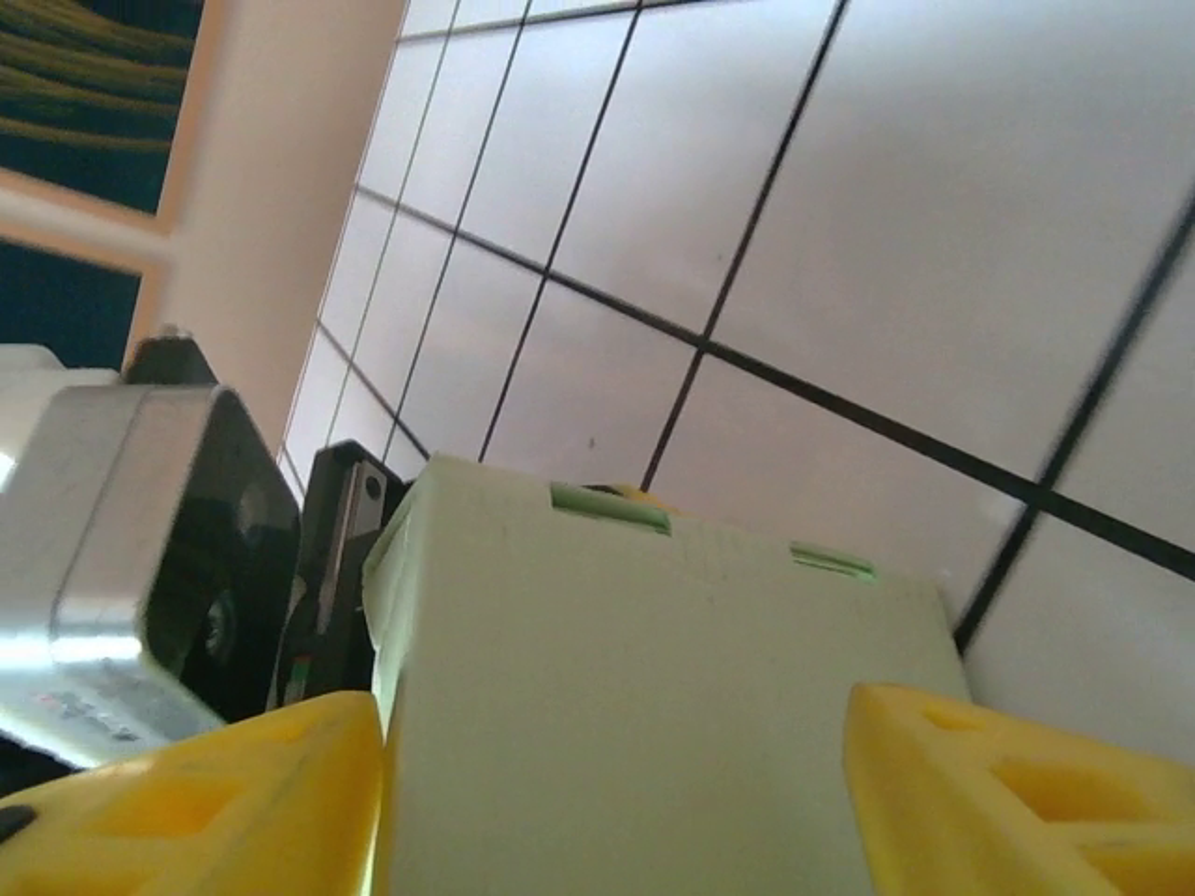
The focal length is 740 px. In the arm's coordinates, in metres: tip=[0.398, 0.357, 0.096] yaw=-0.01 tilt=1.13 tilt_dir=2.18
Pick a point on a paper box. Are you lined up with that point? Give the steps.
Paper box: pixel (635, 654)
Where the gripper would land if it went straight down: (943, 724)
Gap right in the picture ~ -0.001 m
Gap up in the picture ~ 0.009 m
Picture right, in the arm's axes = (cos(yaw), sin(yaw)) = (cos(-0.01), sin(-0.01)) = (1.000, -0.010)
Picture up, in the arm's axes = (-sin(yaw), cos(yaw)) = (0.010, 1.000)
Move = gap right * picture right + gap up * picture up = -0.001 * (1.000, -0.010) + 0.009 * (0.010, 1.000) = (-0.001, 0.009) m
Goal = tip + move = (0.398, 0.357) + (-0.001, 0.009) = (0.397, 0.366) m
Distance to move = sqrt((-0.001)**2 + 0.009**2) = 0.009 m
Lined up (within 0.02 m)? 0.009 < 0.02, so yes
